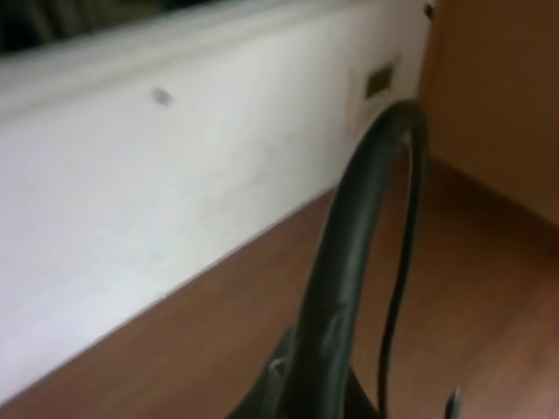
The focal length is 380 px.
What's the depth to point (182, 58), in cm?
~44cm

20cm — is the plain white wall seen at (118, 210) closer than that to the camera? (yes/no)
no

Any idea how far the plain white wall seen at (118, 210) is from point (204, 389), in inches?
~11in

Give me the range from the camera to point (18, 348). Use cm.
~51cm

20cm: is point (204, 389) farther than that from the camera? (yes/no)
yes

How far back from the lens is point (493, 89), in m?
~0.71m

